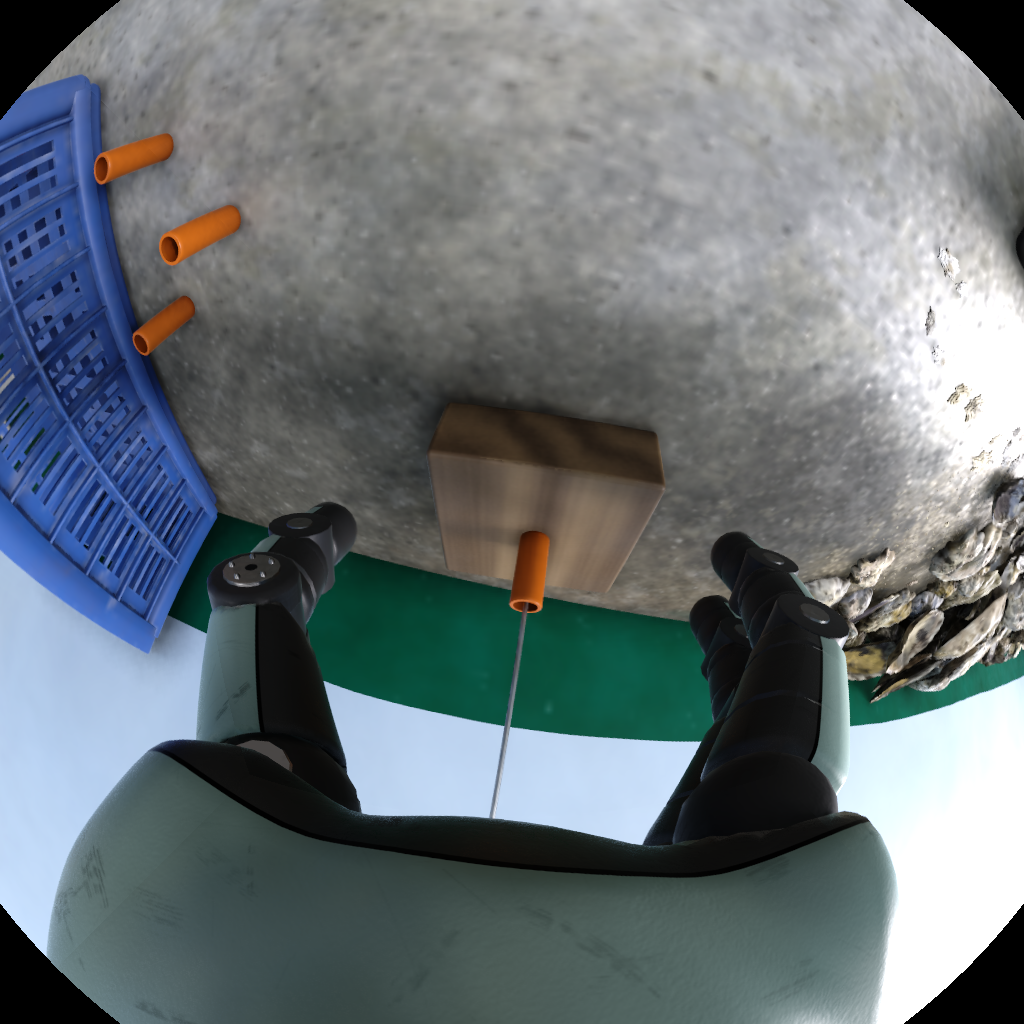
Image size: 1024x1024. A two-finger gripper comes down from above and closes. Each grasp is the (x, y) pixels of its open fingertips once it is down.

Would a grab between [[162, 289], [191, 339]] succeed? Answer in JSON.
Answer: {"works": true}

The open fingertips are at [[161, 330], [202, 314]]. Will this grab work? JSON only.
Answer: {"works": true}

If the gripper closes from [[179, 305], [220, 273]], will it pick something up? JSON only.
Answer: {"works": false, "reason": "misses"}

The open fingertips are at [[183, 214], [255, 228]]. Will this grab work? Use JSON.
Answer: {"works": true}

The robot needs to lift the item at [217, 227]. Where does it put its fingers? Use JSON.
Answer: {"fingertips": [[207, 191], [227, 258]]}

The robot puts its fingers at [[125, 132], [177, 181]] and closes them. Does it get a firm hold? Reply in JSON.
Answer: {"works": true}

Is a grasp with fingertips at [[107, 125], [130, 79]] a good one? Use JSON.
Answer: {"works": false, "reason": "misses"}

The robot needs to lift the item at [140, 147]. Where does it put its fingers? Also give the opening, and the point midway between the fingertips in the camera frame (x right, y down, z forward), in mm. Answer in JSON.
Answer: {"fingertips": [[151, 117], [152, 185]], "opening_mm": 38, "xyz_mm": [-169, -169, 63]}

